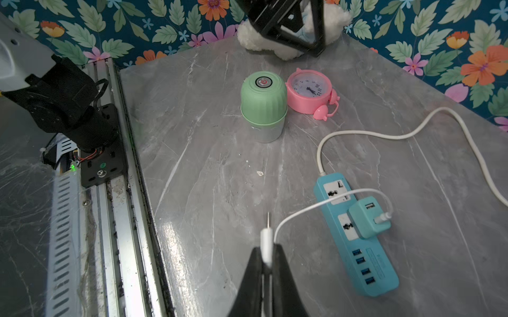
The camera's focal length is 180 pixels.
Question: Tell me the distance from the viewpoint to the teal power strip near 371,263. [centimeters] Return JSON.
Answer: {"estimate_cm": 23.6}

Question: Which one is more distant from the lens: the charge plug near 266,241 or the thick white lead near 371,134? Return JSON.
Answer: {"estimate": "thick white lead"}

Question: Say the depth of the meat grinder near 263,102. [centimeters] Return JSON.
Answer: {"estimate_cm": 29.4}

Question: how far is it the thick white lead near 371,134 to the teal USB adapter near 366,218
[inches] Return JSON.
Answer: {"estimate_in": 8.9}

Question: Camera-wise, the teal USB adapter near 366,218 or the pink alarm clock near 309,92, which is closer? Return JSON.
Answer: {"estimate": "teal USB adapter"}

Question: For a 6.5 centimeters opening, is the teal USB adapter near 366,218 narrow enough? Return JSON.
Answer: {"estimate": true}

